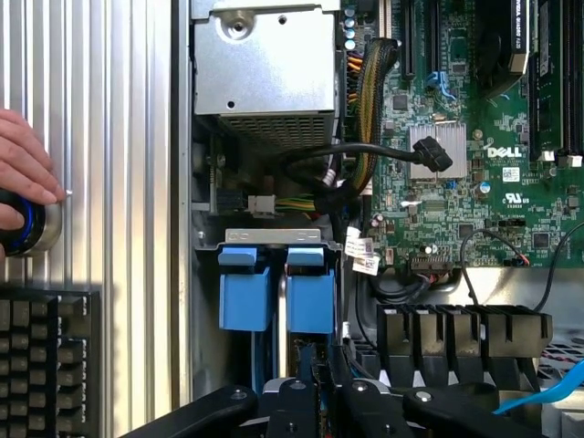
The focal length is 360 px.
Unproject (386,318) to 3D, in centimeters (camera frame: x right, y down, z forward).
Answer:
(5.9, 5.9, 22.4)

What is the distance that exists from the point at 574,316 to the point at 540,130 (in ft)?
0.516

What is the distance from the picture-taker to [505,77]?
0.234m

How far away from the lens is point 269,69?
158 millimetres

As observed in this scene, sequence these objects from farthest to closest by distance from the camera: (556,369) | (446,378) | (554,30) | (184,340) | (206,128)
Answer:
(554,30), (556,369), (446,378), (206,128), (184,340)

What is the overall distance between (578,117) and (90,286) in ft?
1.465

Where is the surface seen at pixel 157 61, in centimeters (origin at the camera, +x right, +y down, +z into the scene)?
(-12.8, -15.4, 34.0)

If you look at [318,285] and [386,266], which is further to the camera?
[386,266]

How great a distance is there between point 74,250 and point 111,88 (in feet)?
0.525

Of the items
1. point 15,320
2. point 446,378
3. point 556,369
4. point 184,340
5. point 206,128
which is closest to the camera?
point 184,340

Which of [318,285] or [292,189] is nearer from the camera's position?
[318,285]

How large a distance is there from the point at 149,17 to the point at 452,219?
0.335 m

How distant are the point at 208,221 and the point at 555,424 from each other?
0.760 ft

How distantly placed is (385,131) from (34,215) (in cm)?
31.8

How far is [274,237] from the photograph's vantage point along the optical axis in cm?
16.6

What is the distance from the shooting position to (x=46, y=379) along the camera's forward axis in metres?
0.306

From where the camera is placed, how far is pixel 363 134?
0.727ft

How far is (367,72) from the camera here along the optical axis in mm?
216

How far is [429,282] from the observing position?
28.4 cm

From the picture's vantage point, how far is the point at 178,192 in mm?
158

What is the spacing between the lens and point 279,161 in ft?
0.819

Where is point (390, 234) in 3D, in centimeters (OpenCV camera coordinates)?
(8.2, 0.9, 29.7)

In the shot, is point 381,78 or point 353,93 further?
point 353,93
